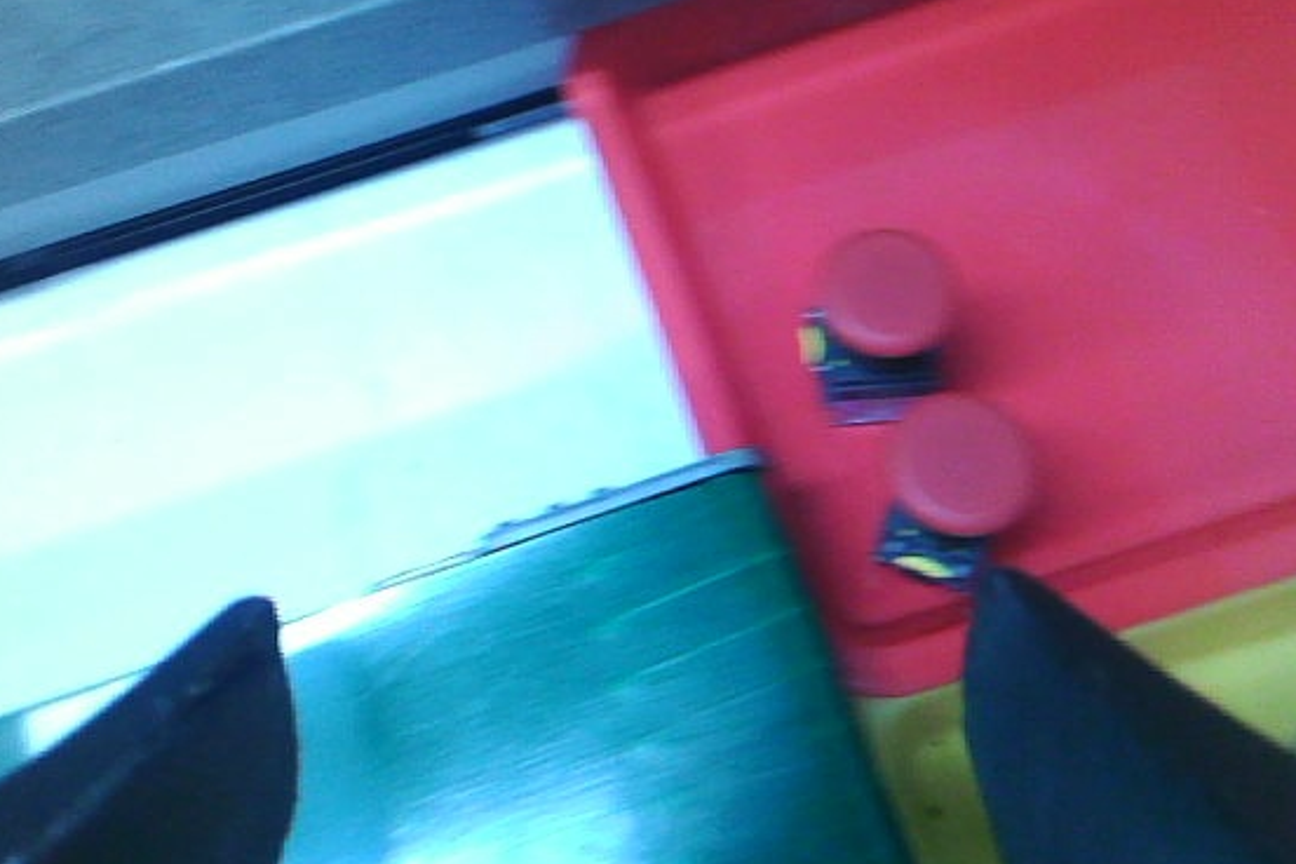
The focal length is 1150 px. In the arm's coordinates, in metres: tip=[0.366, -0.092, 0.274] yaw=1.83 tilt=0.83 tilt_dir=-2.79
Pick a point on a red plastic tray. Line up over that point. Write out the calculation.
Red plastic tray: pixel (1125, 130)
Spot straight below the gripper: (726, 831)
Error right in the image ≈ 0.151 m
Error up in the image ≈ 0.228 m
Image right, in the arm's axes = (cos(yaw), sin(yaw)) = (cos(1.83), sin(1.83)) = (-0.256, 0.967)
Image up, in the arm's axes = (-sin(yaw), cos(yaw)) = (-0.967, -0.256)
Move = error right × image right + error up × image up = 0.151 × (-0.256, 0.967) + 0.228 × (-0.967, -0.256) = (-0.259, 0.088) m
Goal = tip + move = (0.366, -0.092) + (-0.259, 0.088) = (0.107, -0.004) m
Length of the move = √((-0.259)² + 0.088²) = 0.274 m
Lined up to begin with (within 0.02 m)? 0.274 ≥ 0.02, so no
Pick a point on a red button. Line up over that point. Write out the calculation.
Red button: pixel (959, 459)
Spot straight below the gripper: (726, 831)
Error right in the image ≈ 0.065 m
Error up in the image ≈ 0.084 m
Image right, in the arm's axes = (cos(yaw), sin(yaw)) = (cos(1.83), sin(1.83)) = (-0.256, 0.967)
Image up, in the arm's axes = (-sin(yaw), cos(yaw)) = (-0.967, -0.256)
Move = error right × image right + error up × image up = 0.065 × (-0.256, 0.967) + 0.084 × (-0.967, -0.256) = (-0.098, 0.041) m
Goal = tip + move = (0.366, -0.092) + (-0.098, 0.041) = (0.268, -0.051) m
Length of the move = √((-0.098)² + 0.041²) = 0.106 m
Lined up to begin with (within 0.02 m)? 0.106 ≥ 0.02, so no
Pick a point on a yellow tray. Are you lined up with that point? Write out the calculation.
Yellow tray: pixel (1283, 653)
Spot straight below the gripper: (726, 831)
Error right in the image ≈ 0.162 m
Error up in the image ≈ 0.050 m
Image right, in the arm's axes = (cos(yaw), sin(yaw)) = (cos(1.83), sin(1.83)) = (-0.256, 0.967)
Image up, in the arm's axes = (-sin(yaw), cos(yaw)) = (-0.967, -0.256)
Move = error right × image right + error up × image up = 0.162 × (-0.256, 0.967) + 0.050 × (-0.967, -0.256) = (-0.090, 0.144) m
Goal = tip + move = (0.366, -0.092) + (-0.090, 0.144) = (0.276, 0.052) m
Length of the move = √((-0.090)² + 0.144²) = 0.170 m
Lined up (within 0.02 m)? 0.170 ≥ 0.02, so no
